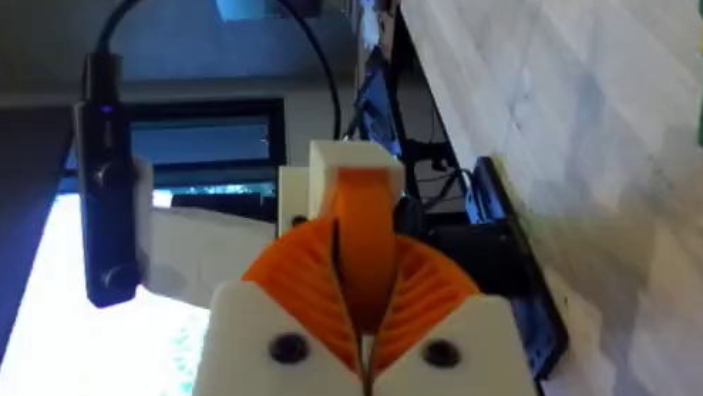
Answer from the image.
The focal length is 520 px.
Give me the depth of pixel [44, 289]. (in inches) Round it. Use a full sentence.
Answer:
From where the picture was taken, pixel [44, 289] is about 106 in away.
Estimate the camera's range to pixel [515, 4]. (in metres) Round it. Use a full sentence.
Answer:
From the lens, pixel [515, 4] is about 0.42 m away.
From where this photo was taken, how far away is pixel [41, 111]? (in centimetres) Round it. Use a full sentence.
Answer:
The distance between the lens and pixel [41, 111] is 339 cm.
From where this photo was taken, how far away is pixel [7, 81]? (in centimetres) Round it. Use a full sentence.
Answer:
The distance between the lens and pixel [7, 81] is 342 cm.
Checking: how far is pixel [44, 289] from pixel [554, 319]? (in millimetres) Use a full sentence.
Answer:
Taking depth into account, pixel [44, 289] and pixel [554, 319] are 2913 mm apart.
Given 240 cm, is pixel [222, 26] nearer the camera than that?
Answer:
no
